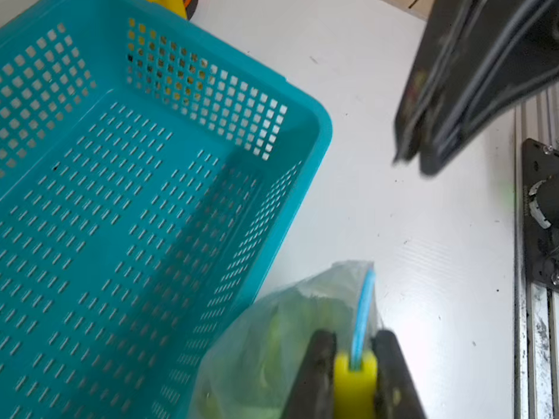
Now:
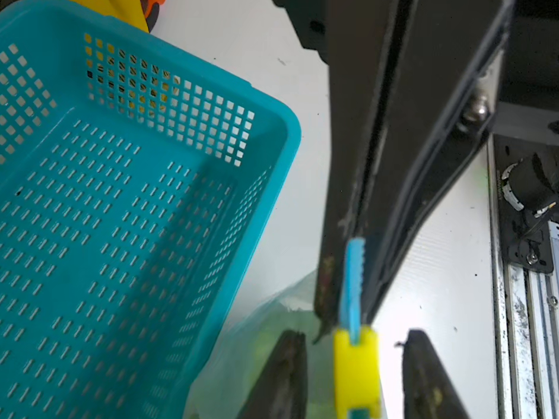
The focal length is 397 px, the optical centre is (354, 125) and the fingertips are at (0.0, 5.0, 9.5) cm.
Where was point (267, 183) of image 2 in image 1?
[297, 176]
